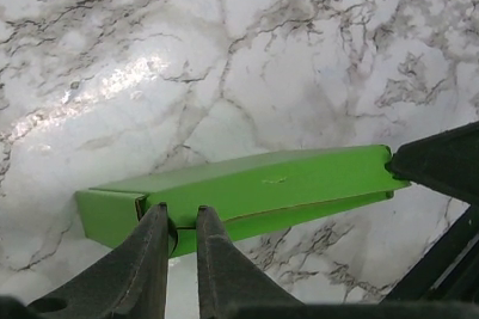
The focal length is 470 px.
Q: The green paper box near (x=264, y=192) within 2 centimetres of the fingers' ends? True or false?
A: false
